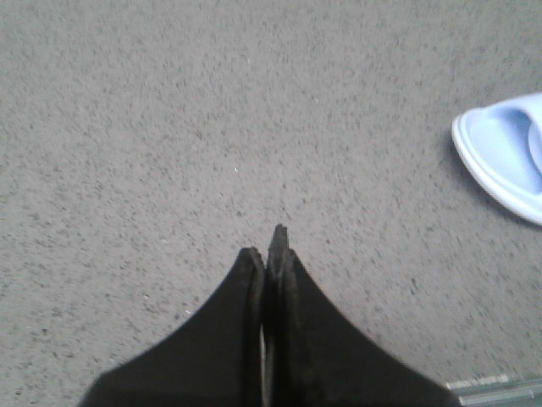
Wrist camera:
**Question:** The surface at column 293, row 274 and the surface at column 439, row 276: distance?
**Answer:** 20.5 centimeters.

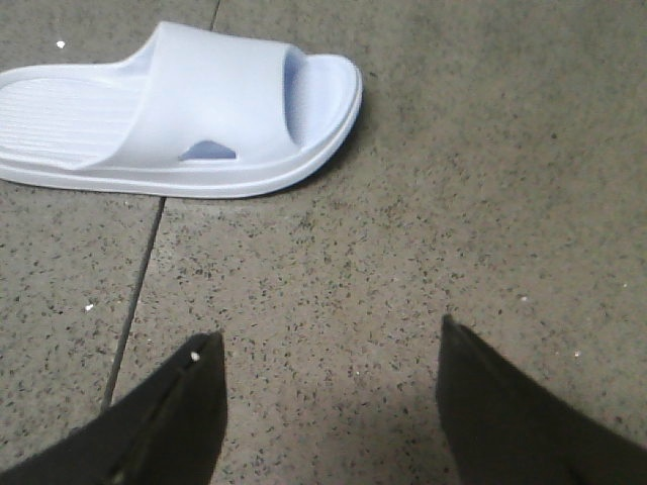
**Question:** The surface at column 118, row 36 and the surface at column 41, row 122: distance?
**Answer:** 11.4 centimeters.

